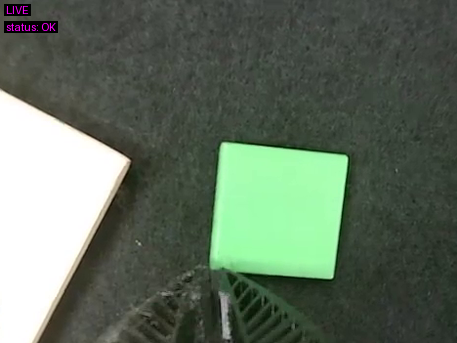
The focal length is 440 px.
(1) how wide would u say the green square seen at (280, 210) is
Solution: 3.7 cm
